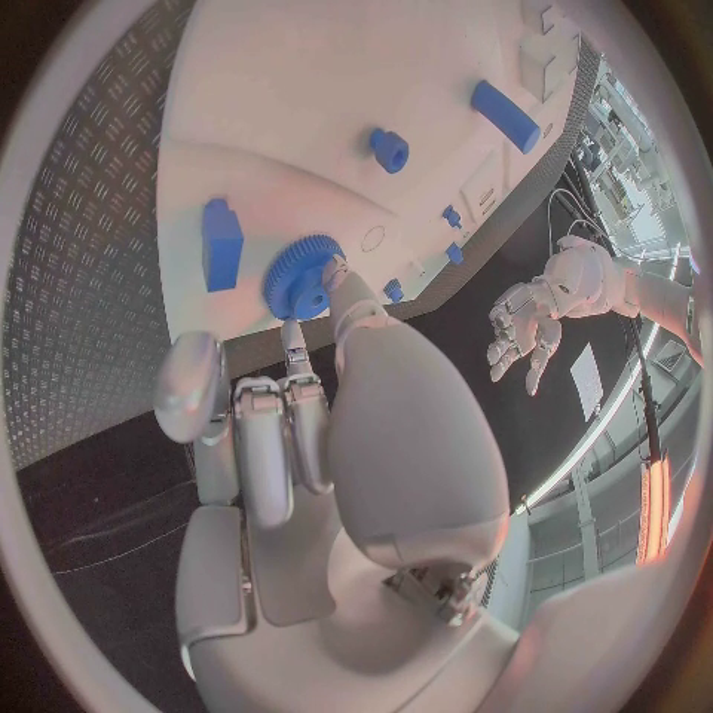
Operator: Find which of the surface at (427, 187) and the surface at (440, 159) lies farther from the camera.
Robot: The surface at (427, 187).
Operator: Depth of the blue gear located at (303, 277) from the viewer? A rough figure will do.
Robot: Around 115 mm.
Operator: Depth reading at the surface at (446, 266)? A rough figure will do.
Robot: Around 338 mm.
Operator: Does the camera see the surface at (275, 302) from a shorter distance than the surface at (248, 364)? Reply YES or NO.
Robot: YES.
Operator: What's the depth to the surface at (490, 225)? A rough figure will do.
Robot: Around 300 mm.
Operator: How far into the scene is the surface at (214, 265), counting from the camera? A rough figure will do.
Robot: Around 59 mm.
